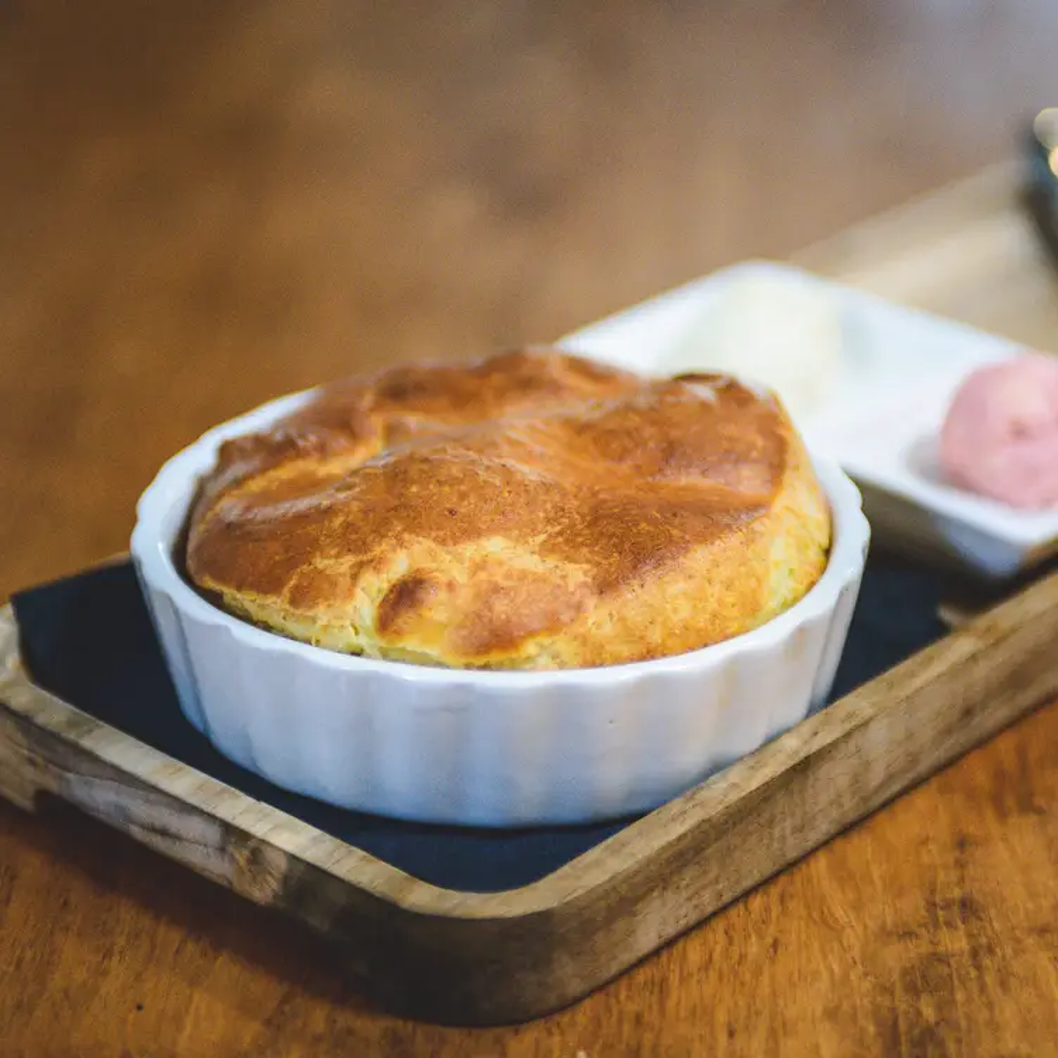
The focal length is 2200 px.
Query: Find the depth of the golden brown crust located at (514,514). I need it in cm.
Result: 36.6 cm
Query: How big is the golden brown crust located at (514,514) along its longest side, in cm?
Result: 10.6 cm
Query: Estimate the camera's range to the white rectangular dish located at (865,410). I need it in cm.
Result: 50.6 cm
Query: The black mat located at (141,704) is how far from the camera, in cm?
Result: 39.0 cm
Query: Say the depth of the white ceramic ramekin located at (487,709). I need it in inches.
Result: 13.6 in
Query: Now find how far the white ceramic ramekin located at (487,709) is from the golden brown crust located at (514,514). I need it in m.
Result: 0.037 m
